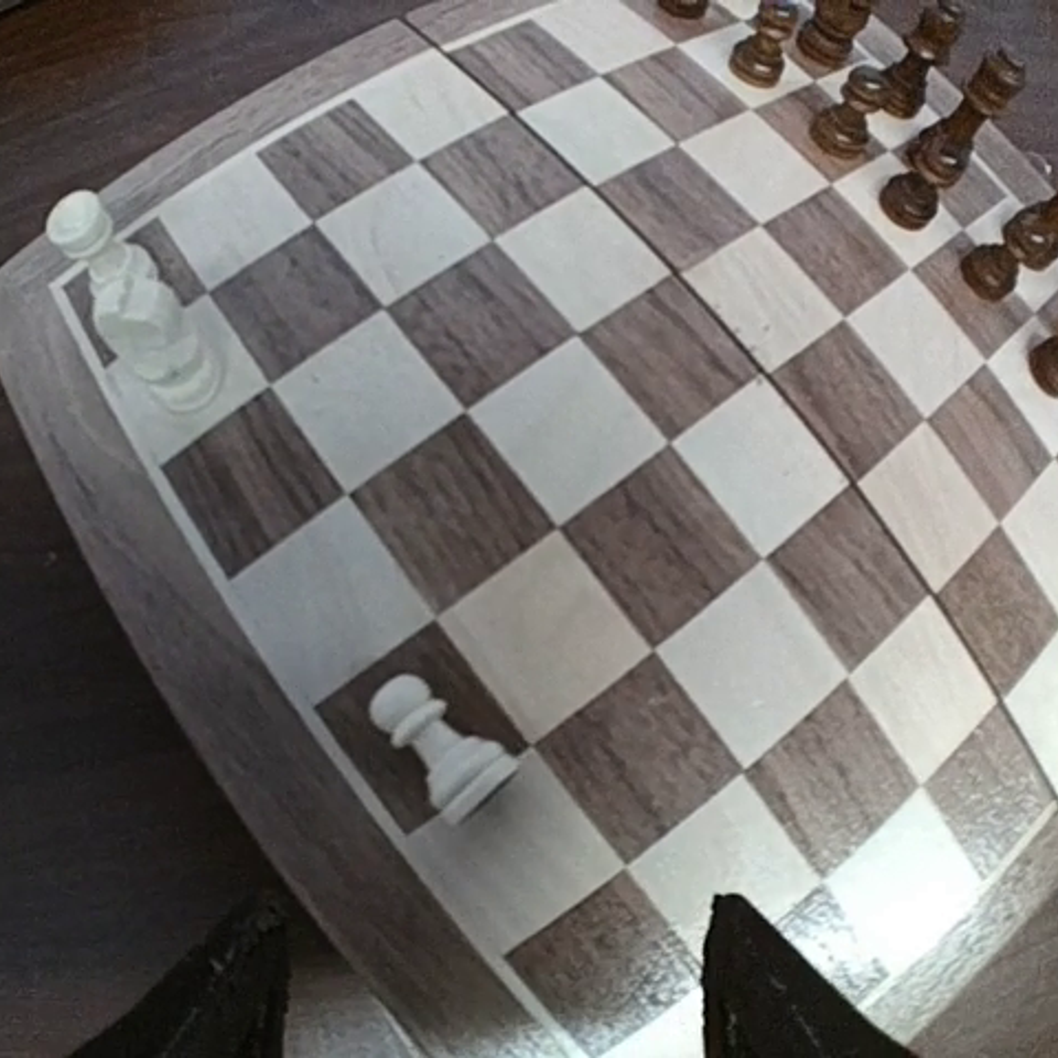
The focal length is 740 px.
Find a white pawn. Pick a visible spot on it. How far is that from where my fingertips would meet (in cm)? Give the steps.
Where the fingertips would meet: pixel (498, 935), depth ≈ 9.3 cm
White pawn: pixel (466, 765), depth ≈ 13.3 cm
Ahead = object depth - fingertip depth = 13.3 - 9.3 = 4.0 cm
Right of the fingertips ≈ -0.6 cm
Down from the fingertips ≈ -1.3 cm
Total distance = √(ahead² + right² + down²) = √(4.0² + (-0.6)² + (-1.3)²) = 4.2 cm
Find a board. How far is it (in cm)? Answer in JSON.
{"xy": [605, 430], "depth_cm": 15.0}
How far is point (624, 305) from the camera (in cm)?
15.6
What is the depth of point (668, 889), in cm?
13.2
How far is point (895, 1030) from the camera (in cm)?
12.5
